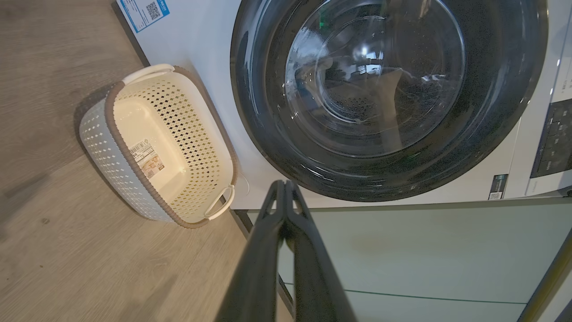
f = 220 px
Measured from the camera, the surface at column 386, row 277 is 0.654 m away.
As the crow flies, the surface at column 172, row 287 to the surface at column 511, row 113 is 0.736 m.
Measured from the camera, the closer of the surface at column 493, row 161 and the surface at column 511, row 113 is the surface at column 511, row 113.
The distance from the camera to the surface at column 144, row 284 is 0.447 m.
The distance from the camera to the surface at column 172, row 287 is 0.506 m.
